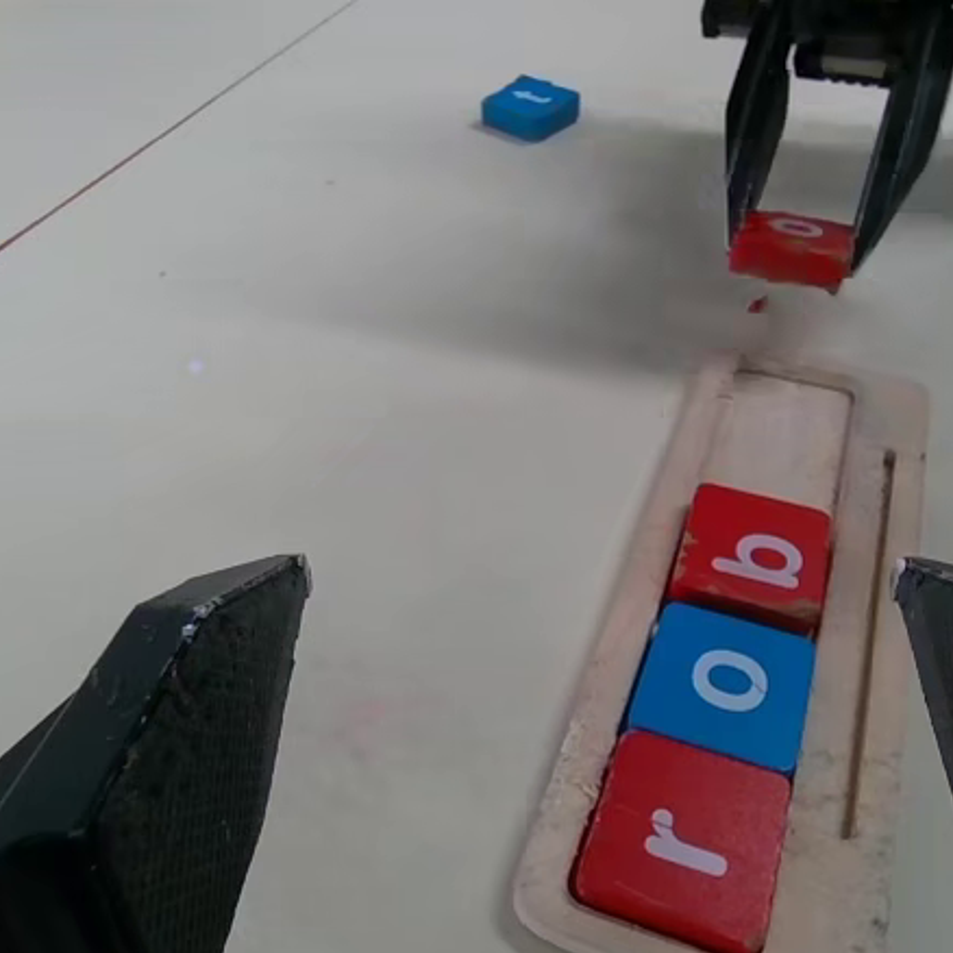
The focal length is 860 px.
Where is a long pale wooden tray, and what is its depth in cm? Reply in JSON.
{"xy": [832, 440], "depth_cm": 22.1}
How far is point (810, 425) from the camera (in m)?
0.23
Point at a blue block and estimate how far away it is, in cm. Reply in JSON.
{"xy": [725, 679], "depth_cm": 16.3}
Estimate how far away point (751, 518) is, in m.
0.19
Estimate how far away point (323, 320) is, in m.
0.27
